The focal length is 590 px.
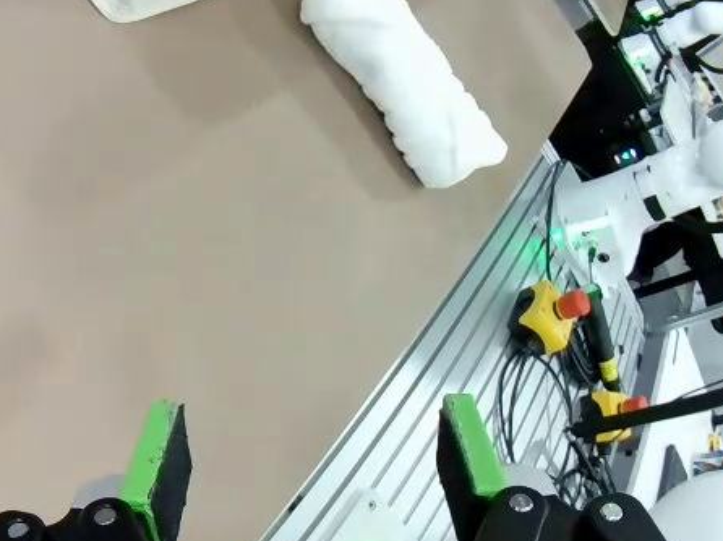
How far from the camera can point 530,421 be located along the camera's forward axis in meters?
0.79

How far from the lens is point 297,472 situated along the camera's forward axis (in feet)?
1.16

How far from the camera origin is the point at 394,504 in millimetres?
590

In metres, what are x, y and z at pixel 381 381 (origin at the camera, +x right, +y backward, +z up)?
(0.015, -0.425, -0.081)

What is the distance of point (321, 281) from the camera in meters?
0.41

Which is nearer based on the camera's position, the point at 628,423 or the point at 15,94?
the point at 15,94

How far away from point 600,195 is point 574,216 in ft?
0.20

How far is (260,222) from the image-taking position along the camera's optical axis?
0.39 meters

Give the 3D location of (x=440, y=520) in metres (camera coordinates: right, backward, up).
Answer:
(0.094, -0.628, -0.284)

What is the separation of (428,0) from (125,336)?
53.9 cm

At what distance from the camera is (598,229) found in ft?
3.14

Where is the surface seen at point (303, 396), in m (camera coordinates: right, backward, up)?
(-0.037, -0.374, -0.081)

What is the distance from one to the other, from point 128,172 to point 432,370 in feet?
1.50

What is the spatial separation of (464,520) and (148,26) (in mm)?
382

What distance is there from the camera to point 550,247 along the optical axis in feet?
3.16

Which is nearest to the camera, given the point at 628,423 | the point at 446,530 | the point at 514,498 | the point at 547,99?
the point at 514,498

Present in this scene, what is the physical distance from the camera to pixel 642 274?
2.57 meters

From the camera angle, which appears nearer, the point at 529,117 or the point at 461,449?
the point at 461,449

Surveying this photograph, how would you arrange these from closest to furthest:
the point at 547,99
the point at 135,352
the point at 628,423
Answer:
the point at 135,352 < the point at 628,423 < the point at 547,99

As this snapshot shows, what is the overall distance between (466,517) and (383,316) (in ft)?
1.09

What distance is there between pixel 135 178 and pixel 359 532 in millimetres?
403

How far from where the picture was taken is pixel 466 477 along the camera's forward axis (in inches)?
4.50
